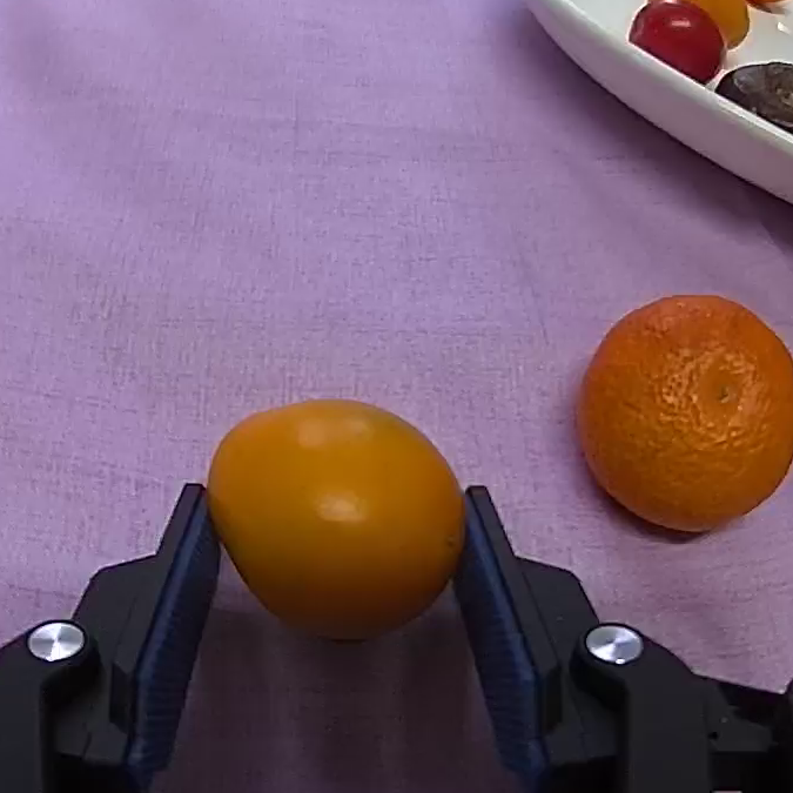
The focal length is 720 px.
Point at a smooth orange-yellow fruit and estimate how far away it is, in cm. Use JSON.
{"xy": [335, 515], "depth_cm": 9.5}
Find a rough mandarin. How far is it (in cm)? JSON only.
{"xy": [694, 411], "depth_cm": 11.0}
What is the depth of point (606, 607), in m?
0.115
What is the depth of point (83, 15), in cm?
23.3
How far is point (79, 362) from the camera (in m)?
0.144
